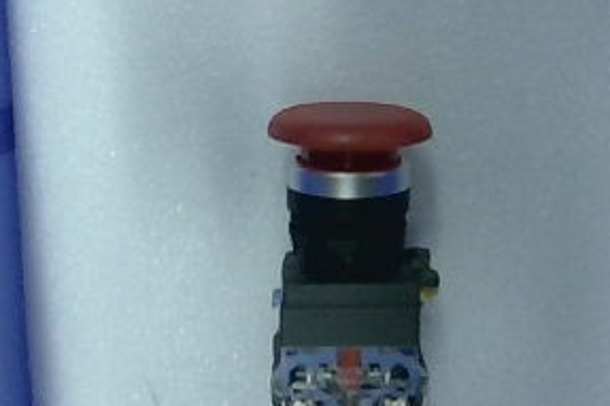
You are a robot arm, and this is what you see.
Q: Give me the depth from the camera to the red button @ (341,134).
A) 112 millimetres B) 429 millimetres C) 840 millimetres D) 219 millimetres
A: D
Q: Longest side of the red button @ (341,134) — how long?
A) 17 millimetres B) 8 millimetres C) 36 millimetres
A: C
